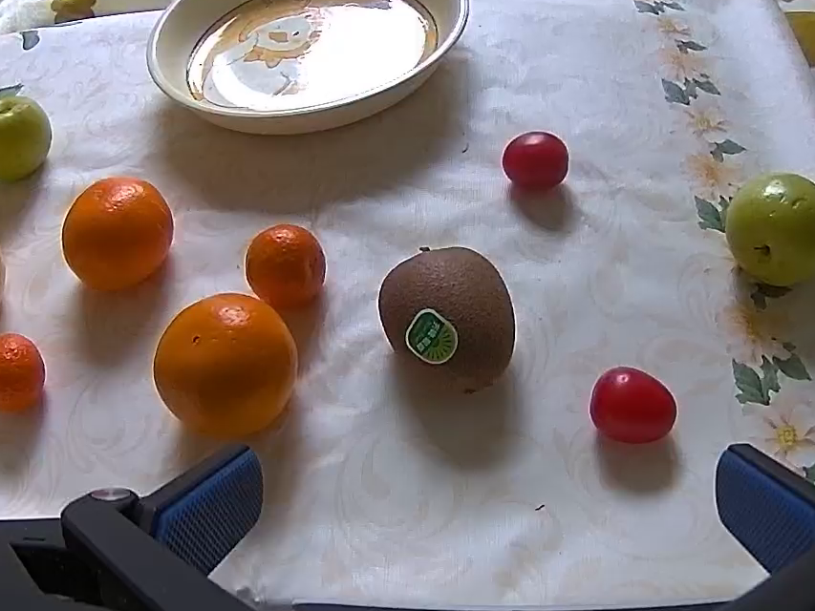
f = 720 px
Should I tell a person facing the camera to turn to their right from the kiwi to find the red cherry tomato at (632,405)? No.
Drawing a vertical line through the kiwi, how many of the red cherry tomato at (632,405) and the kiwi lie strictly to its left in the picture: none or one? None.
